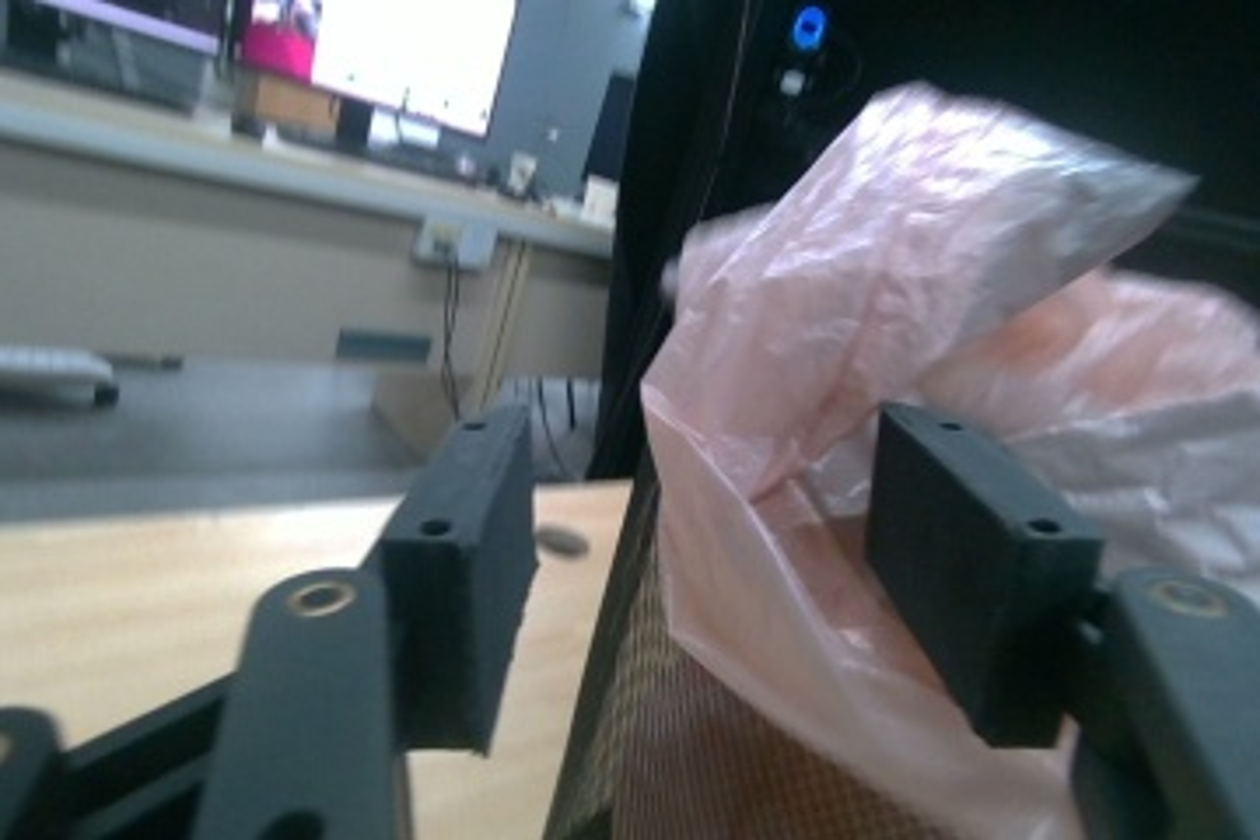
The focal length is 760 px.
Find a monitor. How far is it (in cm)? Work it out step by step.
Location: (397, 54)
Opposite edges: (253, 68), (502, 68)
Apparent span = 502 - 253 = 249 px
True span ≈ 57.2 cm
Distance from the camera = focal length × true span / apparent span = 760 × 57.2 / 249 = 174.6 cm
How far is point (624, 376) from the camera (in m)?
1.754
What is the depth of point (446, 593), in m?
0.077
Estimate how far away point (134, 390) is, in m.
1.914
